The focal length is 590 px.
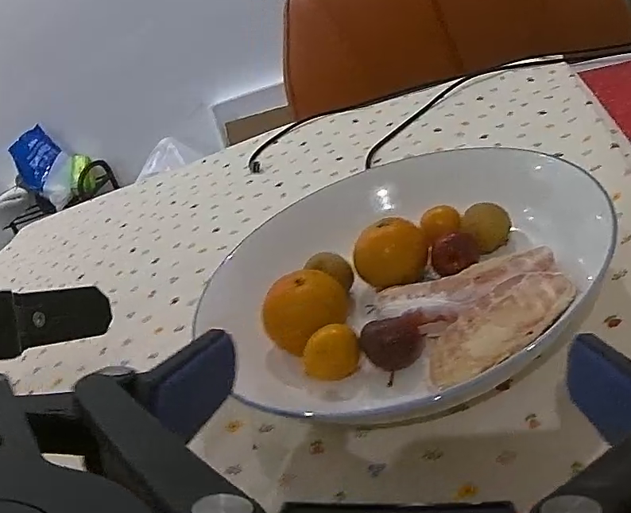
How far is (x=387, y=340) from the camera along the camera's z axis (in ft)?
0.830

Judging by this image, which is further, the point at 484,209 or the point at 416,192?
the point at 416,192

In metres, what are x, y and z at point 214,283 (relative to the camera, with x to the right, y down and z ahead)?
(-0.055, 0.015, 0.318)

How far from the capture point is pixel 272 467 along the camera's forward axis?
9.62 inches

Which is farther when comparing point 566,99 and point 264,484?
point 566,99

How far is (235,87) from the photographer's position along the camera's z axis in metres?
1.873

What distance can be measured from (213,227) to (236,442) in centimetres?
25.3

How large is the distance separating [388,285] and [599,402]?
0.198 meters

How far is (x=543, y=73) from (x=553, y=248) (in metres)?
0.326

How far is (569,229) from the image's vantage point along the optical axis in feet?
0.875

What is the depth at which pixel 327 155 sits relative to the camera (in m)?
0.530

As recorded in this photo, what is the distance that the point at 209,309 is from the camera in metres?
0.301

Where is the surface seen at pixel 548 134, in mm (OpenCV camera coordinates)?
(172, -89, 411)

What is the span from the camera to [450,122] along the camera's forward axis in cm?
48.9

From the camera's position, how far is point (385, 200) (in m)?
0.357

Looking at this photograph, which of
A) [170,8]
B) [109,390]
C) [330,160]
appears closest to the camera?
[109,390]

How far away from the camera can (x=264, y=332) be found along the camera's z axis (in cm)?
30.7

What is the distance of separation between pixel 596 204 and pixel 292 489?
184 mm

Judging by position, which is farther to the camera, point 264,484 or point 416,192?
point 416,192

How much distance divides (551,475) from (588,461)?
0.014 meters

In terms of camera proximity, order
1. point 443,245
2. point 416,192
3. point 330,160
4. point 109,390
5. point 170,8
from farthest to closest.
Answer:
1. point 170,8
2. point 330,160
3. point 416,192
4. point 443,245
5. point 109,390

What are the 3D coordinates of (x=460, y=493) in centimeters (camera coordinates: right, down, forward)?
(5.0, 8.7, 19.8)

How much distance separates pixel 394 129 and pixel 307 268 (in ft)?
0.864
